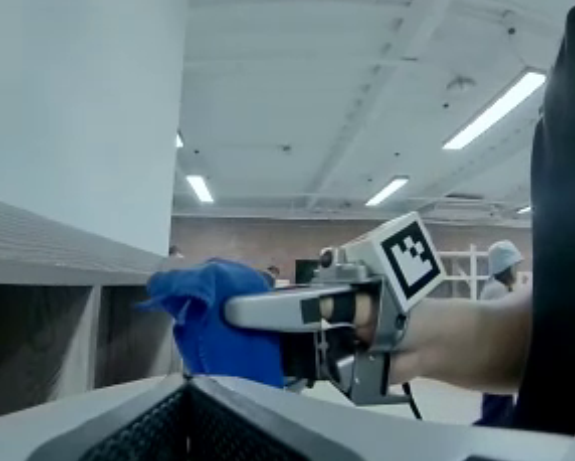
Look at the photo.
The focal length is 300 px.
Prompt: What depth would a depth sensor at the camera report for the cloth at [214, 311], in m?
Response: 0.23 metres

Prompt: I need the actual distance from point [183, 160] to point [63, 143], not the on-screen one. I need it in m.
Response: 3.68 metres

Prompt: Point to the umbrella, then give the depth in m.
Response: can't see any umbrella

